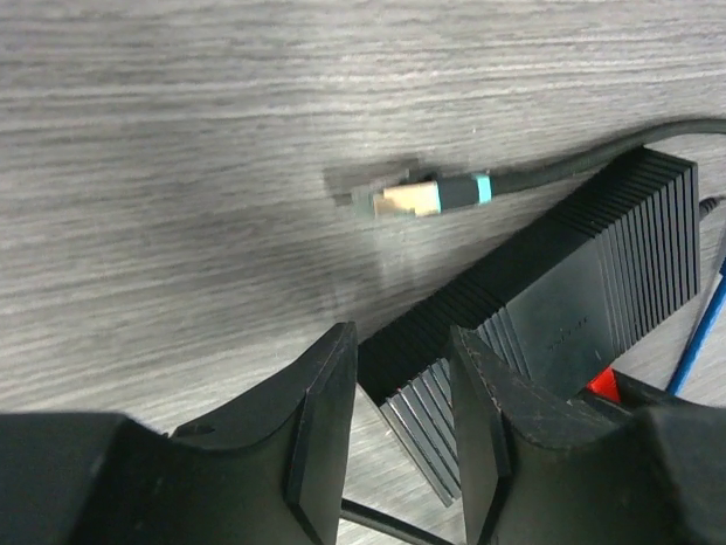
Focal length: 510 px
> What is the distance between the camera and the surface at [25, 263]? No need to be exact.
12 cm
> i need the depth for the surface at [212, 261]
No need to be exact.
14 cm
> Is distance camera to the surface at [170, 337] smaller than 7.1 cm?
no
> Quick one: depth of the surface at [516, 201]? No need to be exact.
17 cm
